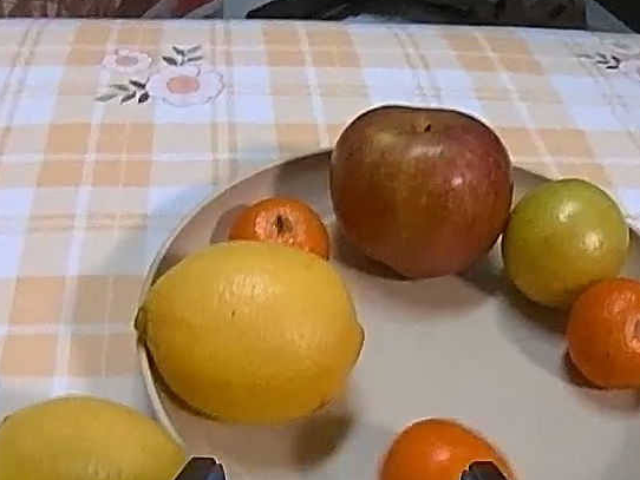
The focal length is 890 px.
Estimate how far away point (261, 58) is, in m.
0.457
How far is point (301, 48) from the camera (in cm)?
46.7
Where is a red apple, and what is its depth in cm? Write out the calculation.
Position in the image: (417, 178)
Edge pixels: (331, 192), (511, 192)
Size in pixels = 511 - 331 = 180 px
Physical size ≈ 6.4 cm
Depth = focal length · physical size / size in pixels = 890 · 6.4 / 180 = 31.6 cm
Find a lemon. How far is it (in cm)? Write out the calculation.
Position in the image: (253, 331)
Edge pixels: (155, 365), (351, 299)
Size in pixels = √((351 - 155)² + (365 - 299)²) = 207 px
Physical size ≈ 6.0 cm
Depth = focal length · physical size / size in pixels = 890 · 6.0 / 207 = 25.8 cm
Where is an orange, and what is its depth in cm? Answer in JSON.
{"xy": [424, 465], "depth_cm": 23.2}
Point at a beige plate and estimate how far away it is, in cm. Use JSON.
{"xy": [463, 348], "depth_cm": 30.9}
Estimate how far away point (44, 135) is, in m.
0.388
